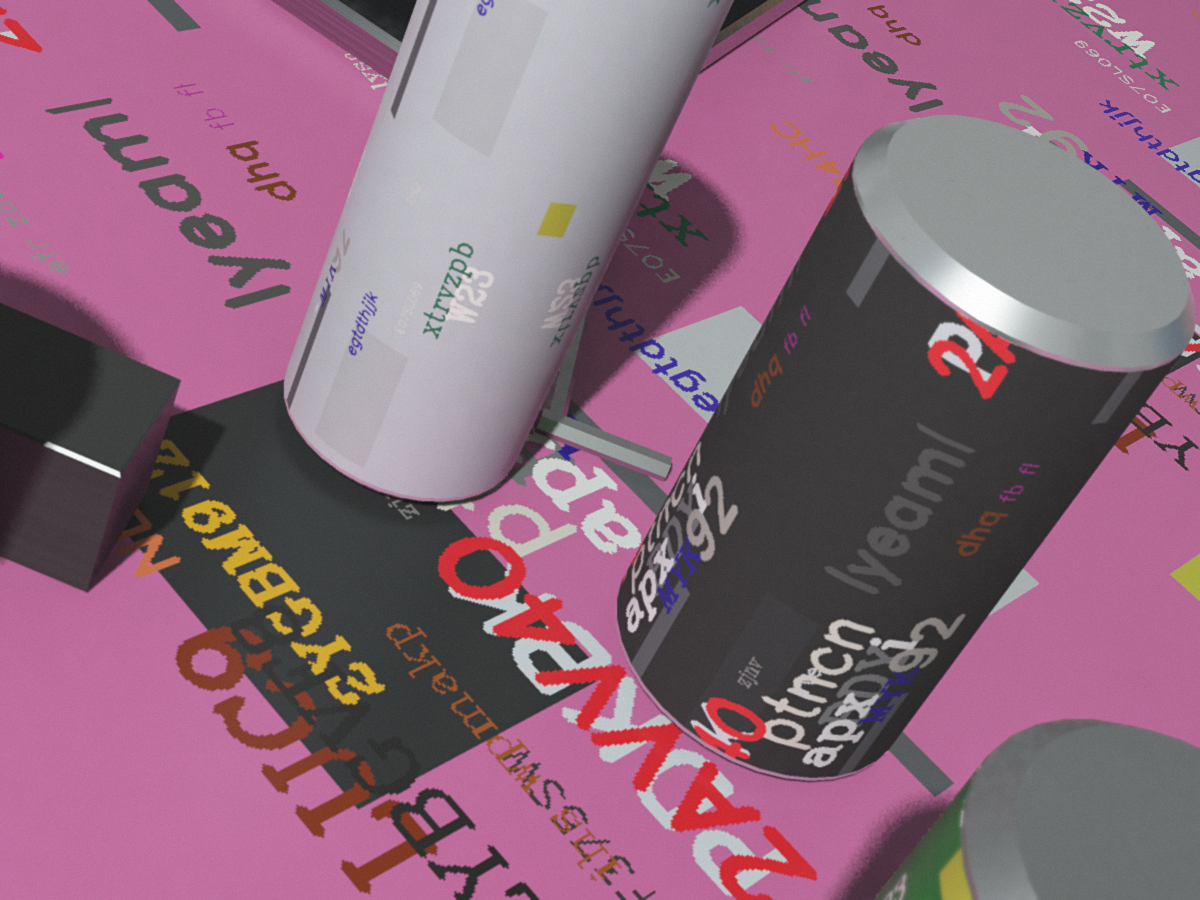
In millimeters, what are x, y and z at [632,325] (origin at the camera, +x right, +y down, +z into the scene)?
(8, -31, 488)

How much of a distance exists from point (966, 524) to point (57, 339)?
0.168 m

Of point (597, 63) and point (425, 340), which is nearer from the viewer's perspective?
point (597, 63)

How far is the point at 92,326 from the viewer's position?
41.8 cm

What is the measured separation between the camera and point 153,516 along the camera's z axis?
0.385m

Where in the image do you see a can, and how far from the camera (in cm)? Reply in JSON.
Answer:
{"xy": [898, 442], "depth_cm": 33.6}

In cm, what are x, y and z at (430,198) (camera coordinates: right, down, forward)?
(-3.1, -4.6, 36.4)

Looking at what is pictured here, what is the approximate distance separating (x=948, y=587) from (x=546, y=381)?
0.314 ft

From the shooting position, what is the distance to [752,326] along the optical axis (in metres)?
0.507

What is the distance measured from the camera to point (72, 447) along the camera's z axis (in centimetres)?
34.6

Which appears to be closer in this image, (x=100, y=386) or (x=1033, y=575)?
(x=100, y=386)

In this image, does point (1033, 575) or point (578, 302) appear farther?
point (1033, 575)

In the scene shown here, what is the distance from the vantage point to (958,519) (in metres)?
0.344

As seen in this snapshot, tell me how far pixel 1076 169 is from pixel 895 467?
6.8 centimetres

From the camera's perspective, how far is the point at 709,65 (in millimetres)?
598

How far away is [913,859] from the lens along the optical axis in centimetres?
23.1

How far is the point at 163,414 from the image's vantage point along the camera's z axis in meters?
0.365

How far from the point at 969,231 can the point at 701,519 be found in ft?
0.260
